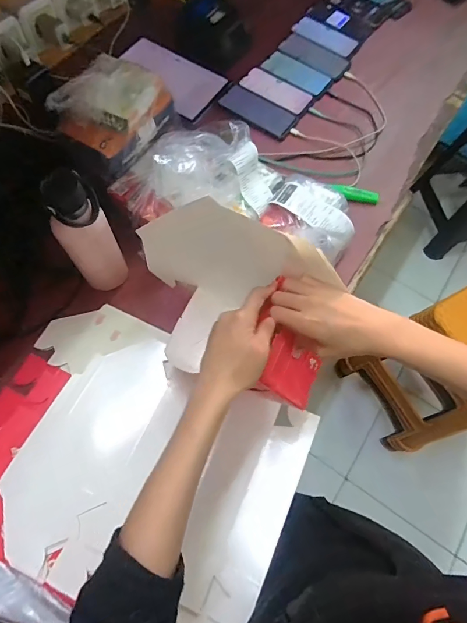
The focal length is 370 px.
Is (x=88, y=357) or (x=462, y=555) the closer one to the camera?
(x=88, y=357)

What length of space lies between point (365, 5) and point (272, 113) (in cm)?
49.6

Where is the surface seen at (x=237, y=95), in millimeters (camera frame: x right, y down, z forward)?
(8, -473, 815)

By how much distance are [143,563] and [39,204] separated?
645mm

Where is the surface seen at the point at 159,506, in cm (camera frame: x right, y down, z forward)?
(-6.0, 15.9, 30.2)

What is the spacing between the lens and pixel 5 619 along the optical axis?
0.451 metres

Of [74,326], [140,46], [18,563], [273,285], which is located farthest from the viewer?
[140,46]

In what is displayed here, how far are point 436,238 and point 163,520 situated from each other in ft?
5.620

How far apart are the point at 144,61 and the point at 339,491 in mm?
1357

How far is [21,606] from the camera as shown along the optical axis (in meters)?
0.463

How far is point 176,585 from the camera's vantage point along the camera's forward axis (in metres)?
0.310

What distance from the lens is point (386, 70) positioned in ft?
3.385

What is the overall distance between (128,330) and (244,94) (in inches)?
23.13

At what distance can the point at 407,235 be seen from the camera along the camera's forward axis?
5.319 feet

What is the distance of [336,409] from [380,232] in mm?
828

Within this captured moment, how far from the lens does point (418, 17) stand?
1.132 metres

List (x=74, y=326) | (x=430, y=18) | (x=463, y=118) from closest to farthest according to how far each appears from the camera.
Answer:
(x=74, y=326)
(x=430, y=18)
(x=463, y=118)

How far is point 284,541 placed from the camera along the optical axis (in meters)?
0.475

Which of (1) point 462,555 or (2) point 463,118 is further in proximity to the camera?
(2) point 463,118

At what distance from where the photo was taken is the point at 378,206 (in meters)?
0.712

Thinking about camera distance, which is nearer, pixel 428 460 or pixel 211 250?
pixel 211 250

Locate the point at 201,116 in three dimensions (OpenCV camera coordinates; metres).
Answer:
(-0.067, -0.412, 0.786)

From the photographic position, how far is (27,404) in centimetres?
55.3
